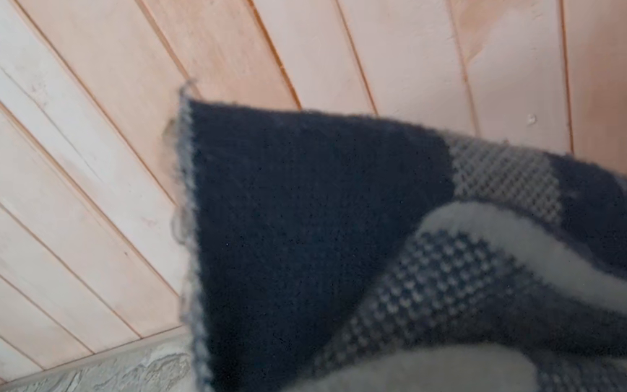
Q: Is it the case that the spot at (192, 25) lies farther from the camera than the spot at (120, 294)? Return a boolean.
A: false
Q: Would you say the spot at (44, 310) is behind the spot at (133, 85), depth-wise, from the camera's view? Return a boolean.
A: true
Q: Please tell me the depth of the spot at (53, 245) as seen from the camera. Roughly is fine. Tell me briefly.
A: 44 cm.
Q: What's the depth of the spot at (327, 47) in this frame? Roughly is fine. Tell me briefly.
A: The camera is 32 cm from the spot at (327, 47).
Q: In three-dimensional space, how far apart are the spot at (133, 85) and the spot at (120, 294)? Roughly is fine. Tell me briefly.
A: Looks like 22 cm.
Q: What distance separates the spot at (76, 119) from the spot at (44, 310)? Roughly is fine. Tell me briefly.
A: About 24 cm apart.
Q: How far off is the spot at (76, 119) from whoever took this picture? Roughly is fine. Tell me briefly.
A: Roughly 36 cm from the viewpoint.
